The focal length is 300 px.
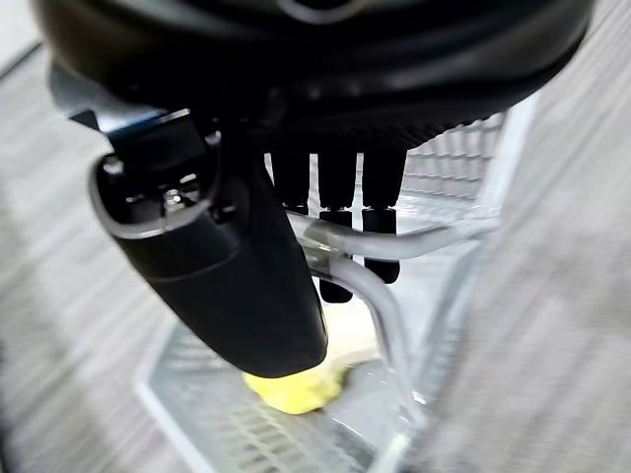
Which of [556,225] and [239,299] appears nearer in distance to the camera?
[239,299]

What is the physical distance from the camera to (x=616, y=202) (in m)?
0.572

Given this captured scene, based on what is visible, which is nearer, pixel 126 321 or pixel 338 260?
pixel 338 260

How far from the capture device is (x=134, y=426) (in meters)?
0.674

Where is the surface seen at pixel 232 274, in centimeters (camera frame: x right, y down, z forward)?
(-1.6, 0.5, 5.6)

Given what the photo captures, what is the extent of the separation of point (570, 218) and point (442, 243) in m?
0.644

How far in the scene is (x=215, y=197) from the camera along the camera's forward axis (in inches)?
1.99

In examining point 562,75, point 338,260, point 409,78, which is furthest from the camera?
point 562,75

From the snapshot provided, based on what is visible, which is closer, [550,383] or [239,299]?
[239,299]

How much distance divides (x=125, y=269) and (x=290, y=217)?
39.23 inches

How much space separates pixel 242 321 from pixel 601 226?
0.759 metres

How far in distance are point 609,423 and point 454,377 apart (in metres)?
0.225

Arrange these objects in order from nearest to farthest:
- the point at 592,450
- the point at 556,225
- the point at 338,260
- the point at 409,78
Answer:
1. the point at 409,78
2. the point at 338,260
3. the point at 592,450
4. the point at 556,225

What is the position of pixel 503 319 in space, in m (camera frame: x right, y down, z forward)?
(0.350, 0.136, 0.548)

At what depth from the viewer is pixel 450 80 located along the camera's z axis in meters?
0.048

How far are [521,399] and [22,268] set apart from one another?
1576 millimetres

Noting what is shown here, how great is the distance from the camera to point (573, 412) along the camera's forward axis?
0.462 meters

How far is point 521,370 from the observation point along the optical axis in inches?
19.98

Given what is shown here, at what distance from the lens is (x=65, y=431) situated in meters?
0.721

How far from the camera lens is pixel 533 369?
50.3 centimetres

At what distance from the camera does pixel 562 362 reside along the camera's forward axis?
495 mm

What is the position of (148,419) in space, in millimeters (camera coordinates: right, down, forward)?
(-380, 395, 671)

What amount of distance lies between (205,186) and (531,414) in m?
0.633
